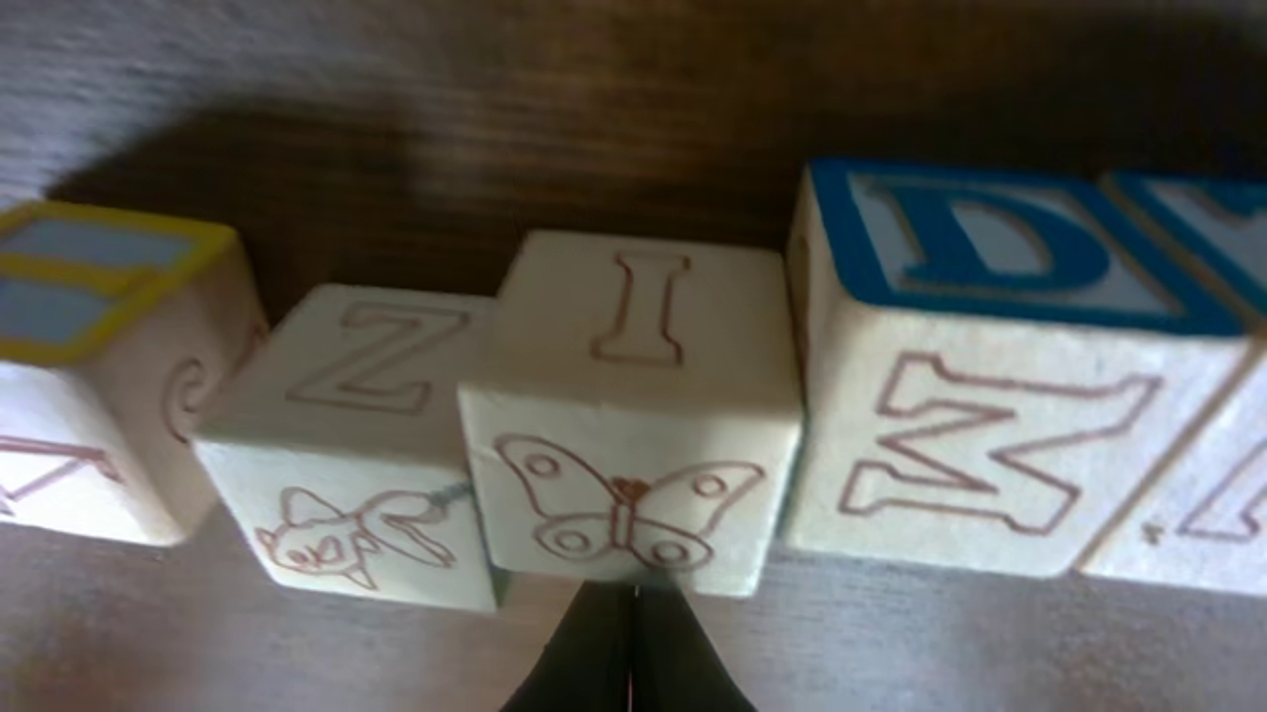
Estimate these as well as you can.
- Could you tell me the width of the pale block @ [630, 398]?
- 3.0 cm.
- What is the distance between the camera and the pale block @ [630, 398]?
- 5.6 cm.
